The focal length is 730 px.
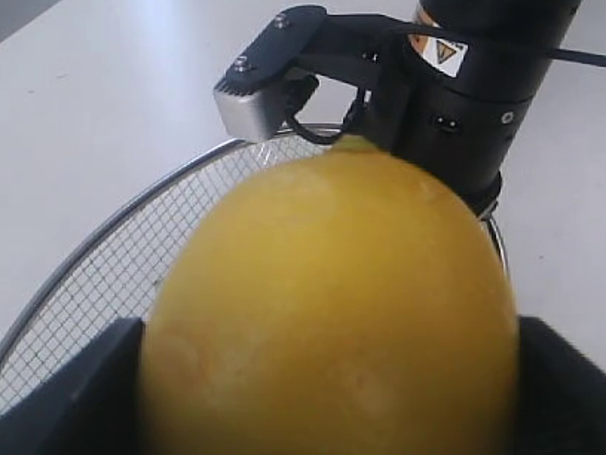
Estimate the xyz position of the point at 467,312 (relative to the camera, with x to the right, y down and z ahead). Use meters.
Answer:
(0.021, 0.011, 0.094)

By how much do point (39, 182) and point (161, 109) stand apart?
10.2 cm

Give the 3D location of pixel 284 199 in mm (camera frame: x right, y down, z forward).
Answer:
(-3, -4, 99)

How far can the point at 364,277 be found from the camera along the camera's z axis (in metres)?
0.091

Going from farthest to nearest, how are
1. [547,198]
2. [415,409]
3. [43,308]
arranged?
1. [547,198]
2. [43,308]
3. [415,409]

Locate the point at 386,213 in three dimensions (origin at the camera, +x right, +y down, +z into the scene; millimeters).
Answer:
(11, -2, 96)

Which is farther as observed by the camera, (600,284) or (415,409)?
(600,284)

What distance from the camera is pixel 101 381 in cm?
9.6

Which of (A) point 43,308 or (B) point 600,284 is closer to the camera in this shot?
(A) point 43,308

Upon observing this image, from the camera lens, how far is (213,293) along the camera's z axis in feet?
0.310

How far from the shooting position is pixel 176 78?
1.853 feet

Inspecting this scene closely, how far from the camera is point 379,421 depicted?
3.43 inches

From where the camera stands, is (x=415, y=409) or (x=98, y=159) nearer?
(x=415, y=409)

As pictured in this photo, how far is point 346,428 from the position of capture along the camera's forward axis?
0.285 feet

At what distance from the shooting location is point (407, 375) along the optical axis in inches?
3.49

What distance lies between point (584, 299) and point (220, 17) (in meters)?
0.376

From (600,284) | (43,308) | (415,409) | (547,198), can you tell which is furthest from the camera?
(547,198)

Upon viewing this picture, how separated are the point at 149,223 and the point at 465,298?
340mm

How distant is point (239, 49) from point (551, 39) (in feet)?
1.152

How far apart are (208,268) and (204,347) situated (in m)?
0.011

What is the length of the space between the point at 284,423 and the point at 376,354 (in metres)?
0.013

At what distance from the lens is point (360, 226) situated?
94 mm

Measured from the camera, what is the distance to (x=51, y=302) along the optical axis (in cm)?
37.7
